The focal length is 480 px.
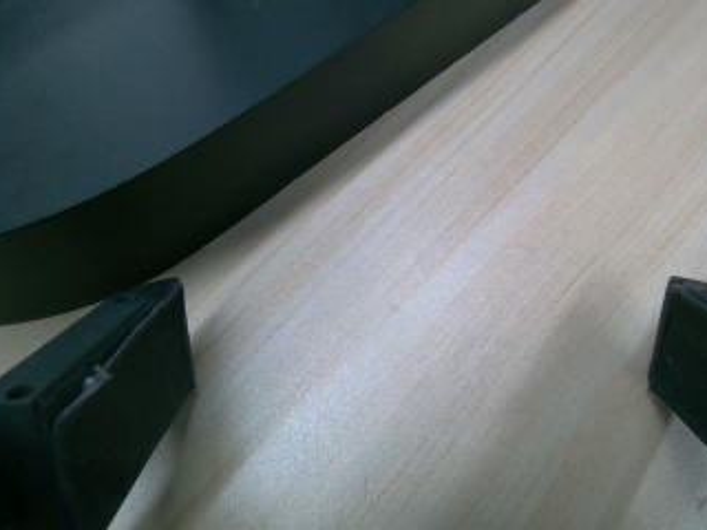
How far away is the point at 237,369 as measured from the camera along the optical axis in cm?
9.9

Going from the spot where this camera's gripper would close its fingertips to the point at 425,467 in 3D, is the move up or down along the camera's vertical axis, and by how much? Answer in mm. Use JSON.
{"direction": "down", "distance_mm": 31}

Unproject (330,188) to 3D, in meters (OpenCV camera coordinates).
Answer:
(-0.006, -0.019, 0.118)

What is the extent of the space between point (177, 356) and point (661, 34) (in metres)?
0.161

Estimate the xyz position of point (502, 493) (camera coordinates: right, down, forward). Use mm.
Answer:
(28, 43, 88)

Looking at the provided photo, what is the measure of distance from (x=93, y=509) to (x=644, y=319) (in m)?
0.106

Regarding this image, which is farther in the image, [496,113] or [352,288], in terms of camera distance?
[496,113]

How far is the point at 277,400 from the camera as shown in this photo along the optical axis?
0.096 metres

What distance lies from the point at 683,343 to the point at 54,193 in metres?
0.137

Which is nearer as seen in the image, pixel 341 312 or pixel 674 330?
pixel 674 330

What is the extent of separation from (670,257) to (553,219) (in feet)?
0.091

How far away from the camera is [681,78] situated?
0.133 metres

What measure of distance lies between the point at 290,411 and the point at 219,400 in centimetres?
1.4

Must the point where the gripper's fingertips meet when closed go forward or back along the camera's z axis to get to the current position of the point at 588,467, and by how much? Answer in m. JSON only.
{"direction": "back", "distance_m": 0.024}

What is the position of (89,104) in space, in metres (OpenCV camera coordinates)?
(-0.070, -0.043, 0.131)

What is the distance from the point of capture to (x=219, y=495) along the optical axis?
0.089 metres

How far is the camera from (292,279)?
4.25 inches

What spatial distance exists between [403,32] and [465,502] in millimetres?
100

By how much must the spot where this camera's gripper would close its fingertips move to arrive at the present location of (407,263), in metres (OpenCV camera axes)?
(-0.002, -0.008, -0.004)

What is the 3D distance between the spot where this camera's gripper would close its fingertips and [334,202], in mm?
30

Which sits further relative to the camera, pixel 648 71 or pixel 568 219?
pixel 648 71

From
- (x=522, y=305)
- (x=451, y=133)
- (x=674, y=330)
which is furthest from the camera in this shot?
(x=451, y=133)

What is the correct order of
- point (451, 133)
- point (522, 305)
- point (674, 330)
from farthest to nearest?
point (451, 133), point (522, 305), point (674, 330)

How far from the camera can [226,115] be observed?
5.03 inches

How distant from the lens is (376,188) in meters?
0.118

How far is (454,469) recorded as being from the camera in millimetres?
90

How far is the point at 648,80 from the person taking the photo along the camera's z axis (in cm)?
13.2
